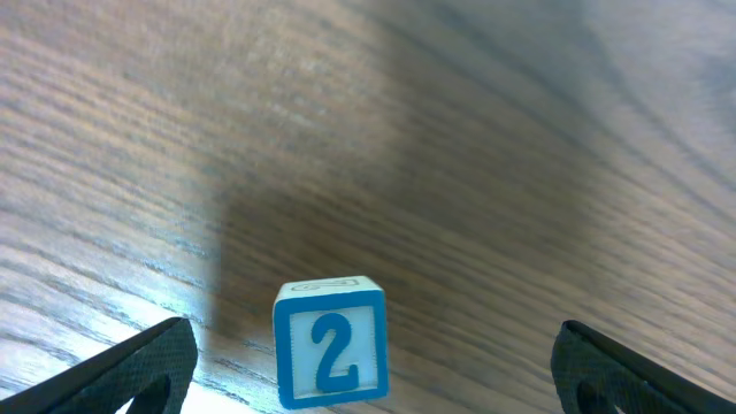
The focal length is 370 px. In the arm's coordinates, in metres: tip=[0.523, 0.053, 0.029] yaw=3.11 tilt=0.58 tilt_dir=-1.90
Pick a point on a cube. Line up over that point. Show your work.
Cube: pixel (328, 309)
Where the gripper would land: (364, 335)
Offset right in the image ≈ -0.009 m
Offset up in the image ≈ 0.007 m
Image right, in the arm's axes = (cos(yaw), sin(yaw)) = (cos(3.11), sin(3.11)) = (-1.000, 0.032)
Image up, in the arm's axes = (-sin(yaw), cos(yaw)) = (-0.032, -1.000)
Move = offset right * image right + offset up * image up = -0.009 * (-1.000, 0.032) + 0.007 * (-0.032, -1.000) = (0.009, -0.007) m
New position = tip + move = (0.523, 0.053) + (0.009, -0.007) = (0.532, 0.046) m
Distance to move = sqrt(0.009^2 + (-0.007)^2) = 0.011 m
Already lined up (within 0.02 m)? 0.011 < 0.02, so yes
